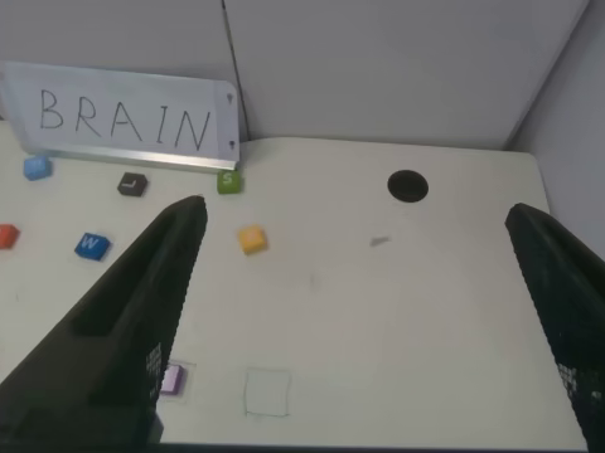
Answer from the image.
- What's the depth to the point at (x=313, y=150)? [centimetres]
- Its depth is about 62.7 cm.
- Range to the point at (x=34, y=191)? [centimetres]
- The depth is 60.3 cm.
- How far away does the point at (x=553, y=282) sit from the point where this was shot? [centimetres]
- I'd say 9.7 cm.
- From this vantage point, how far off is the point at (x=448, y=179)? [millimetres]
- The camera is 591 mm from the point at (x=448, y=179).
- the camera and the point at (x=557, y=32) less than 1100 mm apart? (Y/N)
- Y.
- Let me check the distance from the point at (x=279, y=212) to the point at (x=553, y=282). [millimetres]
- Roughly 484 mm in a straight line.
